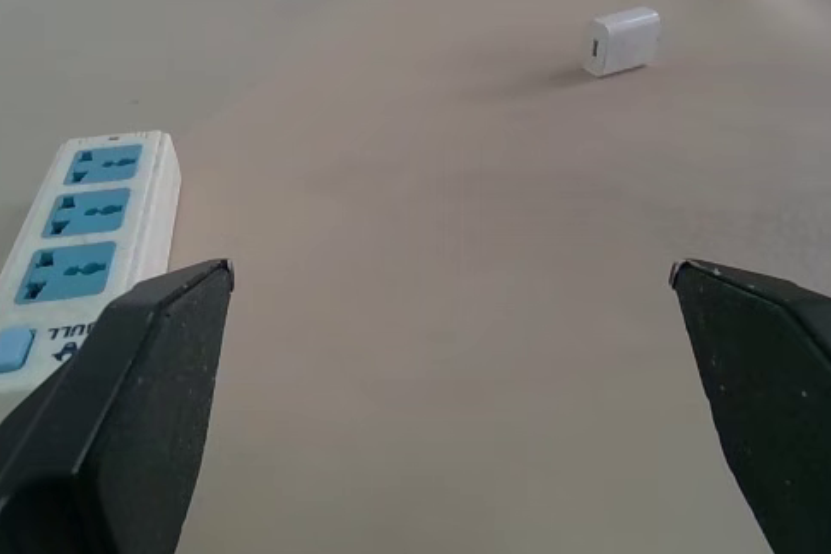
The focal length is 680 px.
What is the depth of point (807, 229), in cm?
31.9
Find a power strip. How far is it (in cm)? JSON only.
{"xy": [94, 236], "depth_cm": 27.2}
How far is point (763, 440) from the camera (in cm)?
7.9
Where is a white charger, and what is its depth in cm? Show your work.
Position in the image: (621, 40)
Endpoints: (583, 51), (659, 32)
Size in the image = sqrt((659 - 583)**2 + (51 - 32)**2) = 78 px
Physical size ~ 5.4 cm
Depth = focal length * physical size / size in the image = 680 * 5.4 / 78 = 47.1 cm
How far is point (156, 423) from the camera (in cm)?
7.2
